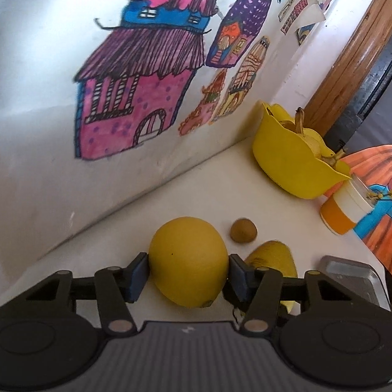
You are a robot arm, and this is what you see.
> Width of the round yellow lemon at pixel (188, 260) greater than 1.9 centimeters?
yes
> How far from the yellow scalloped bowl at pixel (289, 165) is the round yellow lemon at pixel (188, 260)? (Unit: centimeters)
approximately 27.1 centimeters
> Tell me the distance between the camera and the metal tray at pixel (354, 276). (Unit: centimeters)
approximately 29.5 centimeters
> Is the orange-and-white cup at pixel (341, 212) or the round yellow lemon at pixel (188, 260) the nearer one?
the round yellow lemon
